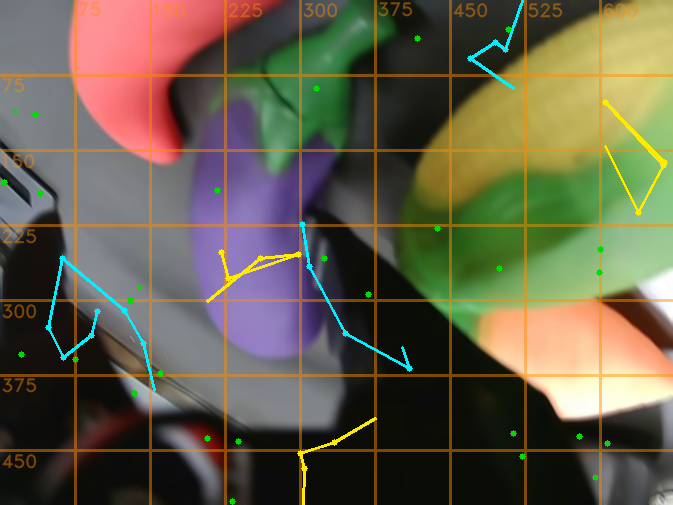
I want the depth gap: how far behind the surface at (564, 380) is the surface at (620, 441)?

3 inches

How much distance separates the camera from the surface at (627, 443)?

8 inches

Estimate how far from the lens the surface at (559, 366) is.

5 inches

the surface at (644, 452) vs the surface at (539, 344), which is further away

The surface at (644, 452)

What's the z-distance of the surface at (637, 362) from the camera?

5 inches

